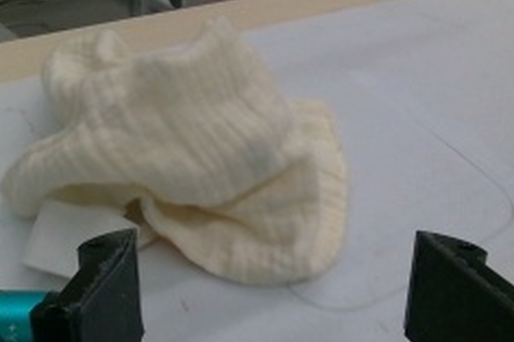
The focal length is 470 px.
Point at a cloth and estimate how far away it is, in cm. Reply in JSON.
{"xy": [186, 149], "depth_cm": 19.0}
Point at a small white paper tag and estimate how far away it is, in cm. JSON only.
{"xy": [70, 225], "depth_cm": 19.6}
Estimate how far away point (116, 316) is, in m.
0.087
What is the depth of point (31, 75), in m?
0.302
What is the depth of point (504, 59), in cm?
35.9
